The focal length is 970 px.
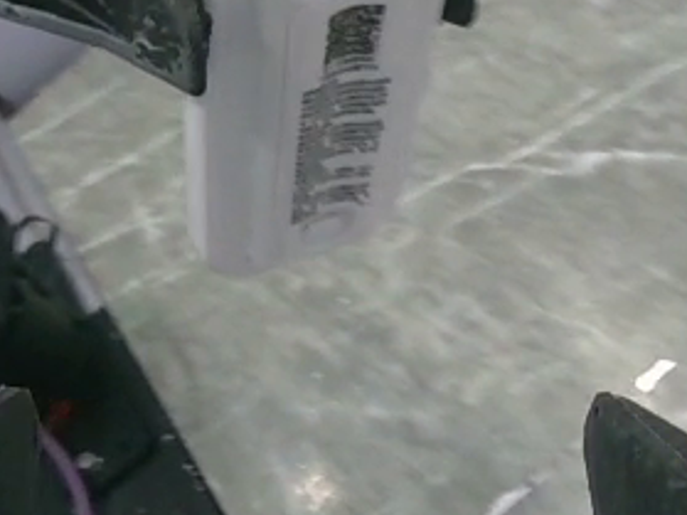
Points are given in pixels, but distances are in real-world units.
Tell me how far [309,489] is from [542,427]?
122mm

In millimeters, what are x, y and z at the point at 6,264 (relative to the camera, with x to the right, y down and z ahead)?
(-179, 4, 512)

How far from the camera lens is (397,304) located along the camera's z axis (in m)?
0.513

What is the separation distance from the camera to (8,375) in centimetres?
53.6

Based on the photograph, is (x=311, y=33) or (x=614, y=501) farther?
(x=311, y=33)

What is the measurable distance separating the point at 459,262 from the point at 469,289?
0.019 m

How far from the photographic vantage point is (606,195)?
0.490m

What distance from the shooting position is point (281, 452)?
49.9 centimetres

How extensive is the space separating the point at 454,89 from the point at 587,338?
0.607ft

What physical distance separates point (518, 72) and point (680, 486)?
472mm

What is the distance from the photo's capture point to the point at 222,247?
0.635 feet

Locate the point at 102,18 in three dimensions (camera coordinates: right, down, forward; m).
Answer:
(-0.045, -0.044, 0.180)

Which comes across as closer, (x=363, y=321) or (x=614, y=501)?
(x=614, y=501)

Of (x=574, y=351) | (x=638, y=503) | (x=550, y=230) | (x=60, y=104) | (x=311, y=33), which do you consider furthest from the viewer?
(x=60, y=104)

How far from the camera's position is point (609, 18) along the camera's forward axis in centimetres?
54.6

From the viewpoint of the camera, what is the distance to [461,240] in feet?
1.692

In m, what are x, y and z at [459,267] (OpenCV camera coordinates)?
(0.061, 0.006, 0.508)

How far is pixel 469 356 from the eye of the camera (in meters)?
0.479

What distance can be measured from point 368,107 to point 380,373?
13.14 inches

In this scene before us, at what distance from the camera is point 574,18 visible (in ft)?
1.828

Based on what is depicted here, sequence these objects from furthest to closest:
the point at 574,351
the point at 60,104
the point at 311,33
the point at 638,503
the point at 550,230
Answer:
the point at 60,104, the point at 550,230, the point at 574,351, the point at 311,33, the point at 638,503
